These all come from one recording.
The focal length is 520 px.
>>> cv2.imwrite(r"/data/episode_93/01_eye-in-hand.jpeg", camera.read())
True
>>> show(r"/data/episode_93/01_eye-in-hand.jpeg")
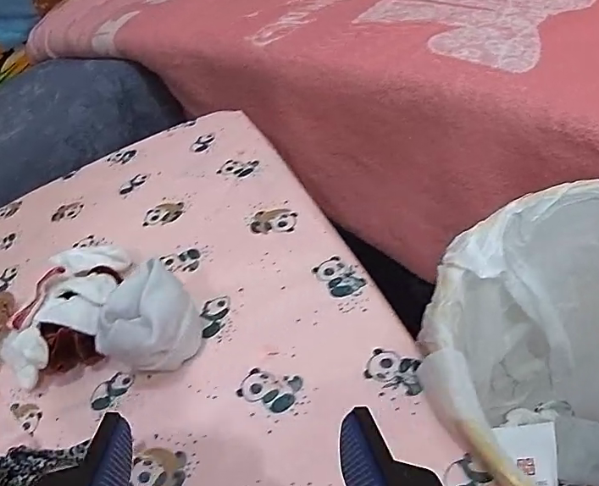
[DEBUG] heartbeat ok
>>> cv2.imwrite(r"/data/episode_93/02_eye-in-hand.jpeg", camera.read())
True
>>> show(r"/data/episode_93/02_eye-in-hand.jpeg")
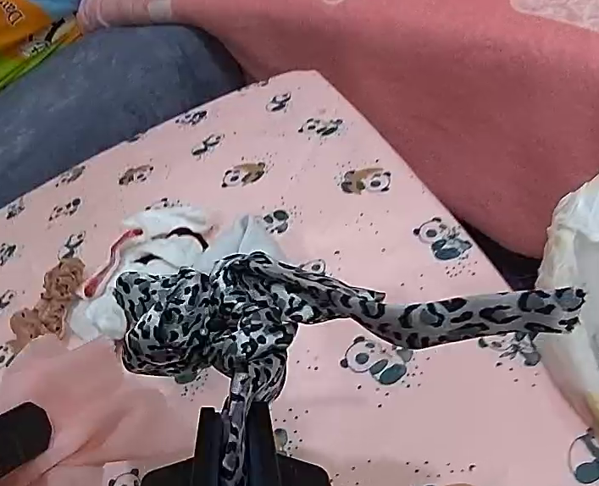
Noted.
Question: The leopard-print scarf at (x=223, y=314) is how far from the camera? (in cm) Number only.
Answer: 12.5

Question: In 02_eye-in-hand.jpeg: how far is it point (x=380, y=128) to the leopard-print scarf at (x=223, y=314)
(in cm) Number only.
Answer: 48.7

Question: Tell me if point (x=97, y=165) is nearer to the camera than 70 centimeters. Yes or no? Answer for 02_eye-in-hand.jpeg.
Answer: Yes.

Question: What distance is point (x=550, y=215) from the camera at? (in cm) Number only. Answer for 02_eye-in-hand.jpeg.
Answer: 44.0

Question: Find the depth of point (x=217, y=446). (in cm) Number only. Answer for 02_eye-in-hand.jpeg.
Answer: 9.8

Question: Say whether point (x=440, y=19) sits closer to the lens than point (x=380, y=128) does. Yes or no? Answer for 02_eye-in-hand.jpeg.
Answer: Yes.

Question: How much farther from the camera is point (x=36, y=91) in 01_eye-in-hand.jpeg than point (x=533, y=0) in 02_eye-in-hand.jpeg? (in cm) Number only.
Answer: 41.6

